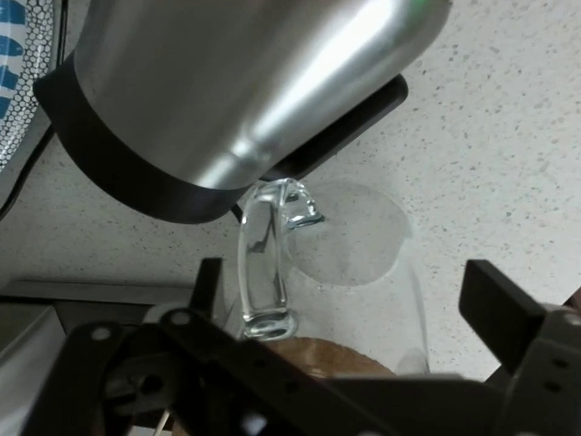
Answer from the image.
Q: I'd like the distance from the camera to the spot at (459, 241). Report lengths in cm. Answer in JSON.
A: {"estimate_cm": 34.7}
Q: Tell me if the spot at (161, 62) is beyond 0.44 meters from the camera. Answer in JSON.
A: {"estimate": false}
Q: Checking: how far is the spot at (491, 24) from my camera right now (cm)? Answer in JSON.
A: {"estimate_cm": 28.0}
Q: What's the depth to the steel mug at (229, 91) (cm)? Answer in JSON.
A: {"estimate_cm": 19.8}
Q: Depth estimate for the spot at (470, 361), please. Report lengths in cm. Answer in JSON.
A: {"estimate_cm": 39.6}
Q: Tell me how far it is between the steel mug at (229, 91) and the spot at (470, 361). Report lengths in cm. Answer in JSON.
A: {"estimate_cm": 32.5}
